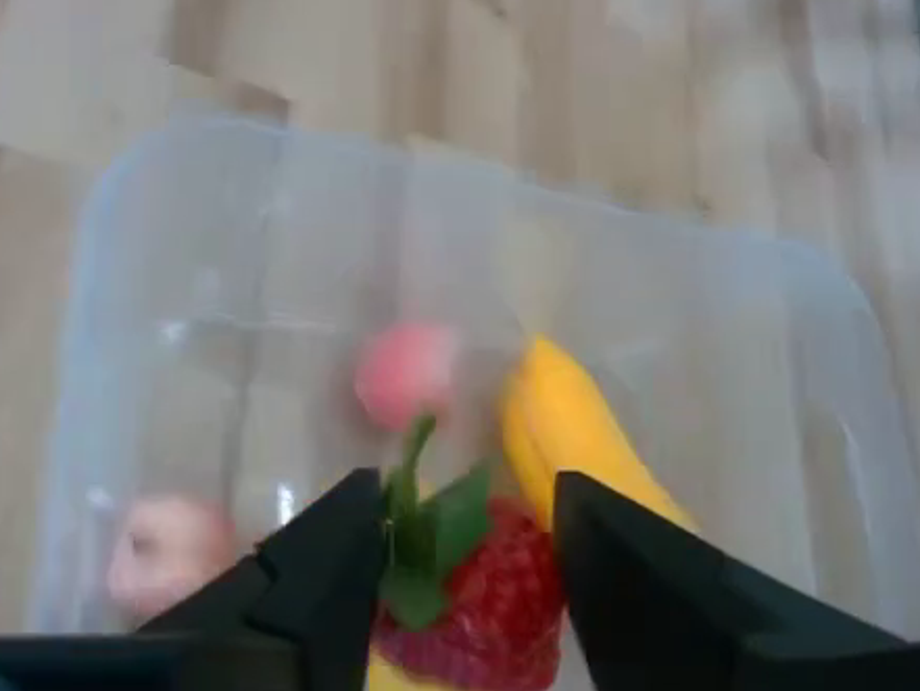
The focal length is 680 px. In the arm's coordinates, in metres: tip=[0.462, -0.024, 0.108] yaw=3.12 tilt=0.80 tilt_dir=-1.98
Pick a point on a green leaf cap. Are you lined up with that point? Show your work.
Green leaf cap: pixel (434, 529)
Where the gripper would land if lowered vertically: (465, 500)
Error right in the picture: about -0.006 m
Error up in the picture: about -0.005 m
Picture right, in the arm's axes = (cos(yaw), sin(yaw)) = (cos(3.12), sin(3.12)) = (-1.000, 0.022)
Picture up, in the arm's axes = (-sin(yaw), cos(yaw)) = (-0.022, -1.000)
Move = error right * picture right + error up * picture up = -0.006 * (-1.000, 0.022) + (-0.005) * (-0.022, -1.000) = (0.006, 0.005) m
New position = tip + move = (0.462, -0.024) + (0.006, 0.005) = (0.468, -0.019) m
Distance to move = sqrt(0.006^2 + 0.005^2) = 0.008 m
Lined up (within 0.02 m)? 0.008 < 0.02, so yes
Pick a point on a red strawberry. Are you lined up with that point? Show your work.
Red strawberry: pixel (491, 610)
Where the gripper would land if lowered vertically: (465, 500)
Error right in the picture: about 0.004 m
Error up in the picture: about -0.018 m
Picture right, in the arm's axes = (cos(yaw), sin(yaw)) = (cos(3.12), sin(3.12)) = (-1.000, 0.022)
Picture up, in the arm's axes = (-sin(yaw), cos(yaw)) = (-0.022, -1.000)
Move = error right * picture right + error up * picture up = 0.004 * (-1.000, 0.022) + (-0.018) * (-0.022, -1.000) = (-0.004, 0.018) m
New position = tip + move = (0.462, -0.024) + (-0.004, 0.018) = (0.458, -0.006) m
Distance to move = sqrt((-0.004)^2 + 0.018^2) = 0.018 m
Lined up (within 0.02 m)? 0.018 < 0.02, so yes
